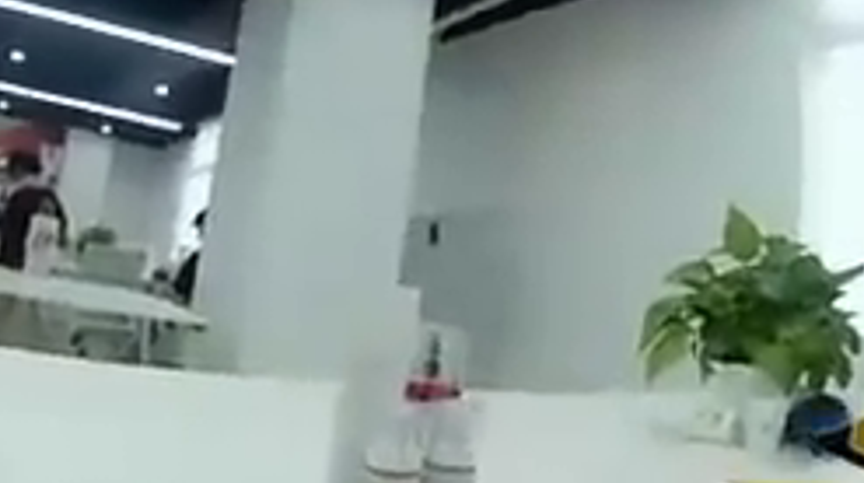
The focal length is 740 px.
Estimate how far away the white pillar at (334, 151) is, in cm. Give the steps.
Physical span ≈ 89.8 cm
Edge pixels: (224, 135), (414, 164)
Apparent span = √((414 − 224)² + (164 − 135)²) = 192 px
Distance from the camera = focal length × physical span / apparent span = 740 × 89.8 / 192 = 346.1 cm
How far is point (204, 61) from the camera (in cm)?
517.0
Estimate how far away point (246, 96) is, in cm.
346.7
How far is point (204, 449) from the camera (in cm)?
66.8
